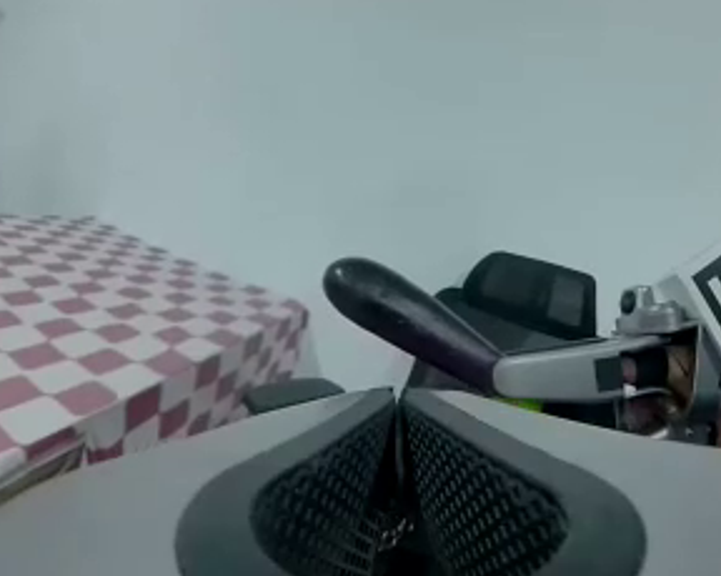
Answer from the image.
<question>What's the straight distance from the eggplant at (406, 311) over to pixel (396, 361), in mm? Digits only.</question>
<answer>979</answer>
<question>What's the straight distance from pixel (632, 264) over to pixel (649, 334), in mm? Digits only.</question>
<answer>983</answer>
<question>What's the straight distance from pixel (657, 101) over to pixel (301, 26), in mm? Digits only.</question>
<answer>1178</answer>
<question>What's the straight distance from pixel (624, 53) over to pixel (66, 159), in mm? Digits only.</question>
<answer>2214</answer>
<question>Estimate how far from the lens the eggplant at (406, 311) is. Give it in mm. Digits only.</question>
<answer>243</answer>
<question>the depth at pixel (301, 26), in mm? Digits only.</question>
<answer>1052</answer>
